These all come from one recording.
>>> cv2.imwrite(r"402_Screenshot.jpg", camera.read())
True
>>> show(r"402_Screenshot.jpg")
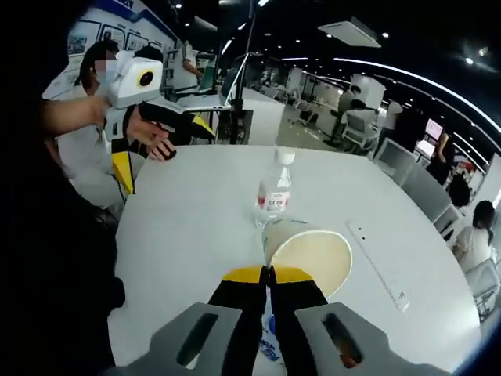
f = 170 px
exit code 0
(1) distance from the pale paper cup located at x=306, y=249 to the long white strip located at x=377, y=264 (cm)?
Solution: 35 cm
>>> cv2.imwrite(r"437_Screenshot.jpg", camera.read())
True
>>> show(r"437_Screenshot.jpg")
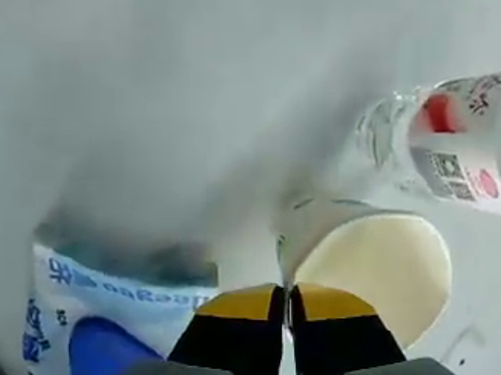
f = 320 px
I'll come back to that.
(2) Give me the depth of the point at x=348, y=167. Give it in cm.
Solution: 20 cm
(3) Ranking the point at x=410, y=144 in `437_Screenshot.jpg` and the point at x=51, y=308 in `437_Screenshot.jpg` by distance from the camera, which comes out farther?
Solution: The point at x=51, y=308 in `437_Screenshot.jpg`
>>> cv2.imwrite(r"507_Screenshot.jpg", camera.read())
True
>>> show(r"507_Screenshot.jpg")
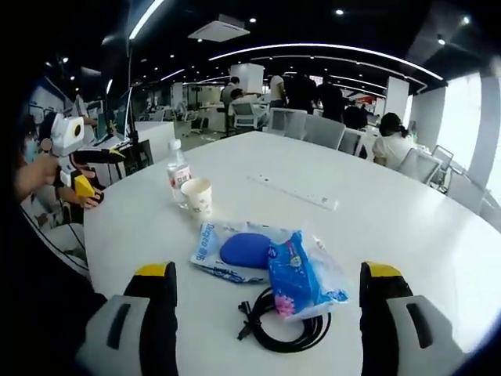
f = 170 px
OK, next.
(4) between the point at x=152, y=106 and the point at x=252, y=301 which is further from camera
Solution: The point at x=152, y=106
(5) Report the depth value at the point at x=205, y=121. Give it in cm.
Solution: 432 cm
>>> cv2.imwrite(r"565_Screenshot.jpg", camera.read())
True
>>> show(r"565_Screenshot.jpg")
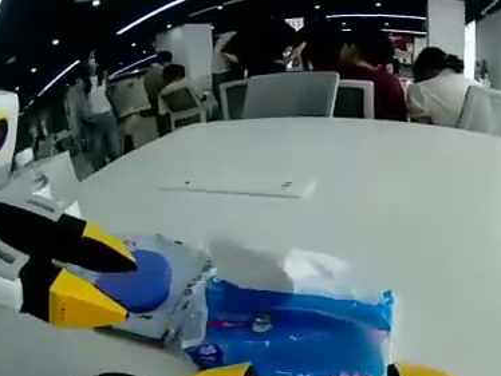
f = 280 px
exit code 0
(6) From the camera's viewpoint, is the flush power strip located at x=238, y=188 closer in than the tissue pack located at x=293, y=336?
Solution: No
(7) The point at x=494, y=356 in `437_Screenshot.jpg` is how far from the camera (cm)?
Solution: 29 cm
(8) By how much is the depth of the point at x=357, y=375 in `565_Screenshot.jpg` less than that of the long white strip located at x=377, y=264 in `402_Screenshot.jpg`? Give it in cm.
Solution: 18 cm
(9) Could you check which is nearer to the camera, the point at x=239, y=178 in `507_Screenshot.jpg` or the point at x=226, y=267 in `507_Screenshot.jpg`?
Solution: The point at x=226, y=267 in `507_Screenshot.jpg`
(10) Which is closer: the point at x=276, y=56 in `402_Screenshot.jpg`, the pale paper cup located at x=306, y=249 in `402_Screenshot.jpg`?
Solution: The pale paper cup located at x=306, y=249 in `402_Screenshot.jpg`
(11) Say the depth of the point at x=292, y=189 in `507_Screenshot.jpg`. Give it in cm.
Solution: 52 cm
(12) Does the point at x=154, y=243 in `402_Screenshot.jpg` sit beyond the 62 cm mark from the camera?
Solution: No
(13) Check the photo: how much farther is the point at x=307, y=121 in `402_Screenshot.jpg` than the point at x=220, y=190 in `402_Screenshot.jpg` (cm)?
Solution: 387 cm
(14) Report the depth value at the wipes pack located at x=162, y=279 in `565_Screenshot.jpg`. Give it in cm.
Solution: 27 cm
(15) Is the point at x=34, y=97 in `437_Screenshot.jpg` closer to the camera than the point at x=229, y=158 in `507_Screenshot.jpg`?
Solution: Yes
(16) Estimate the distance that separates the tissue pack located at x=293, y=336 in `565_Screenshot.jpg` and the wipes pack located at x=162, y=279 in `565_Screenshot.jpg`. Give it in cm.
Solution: 16 cm
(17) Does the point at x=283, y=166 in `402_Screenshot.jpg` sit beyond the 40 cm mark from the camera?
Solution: No
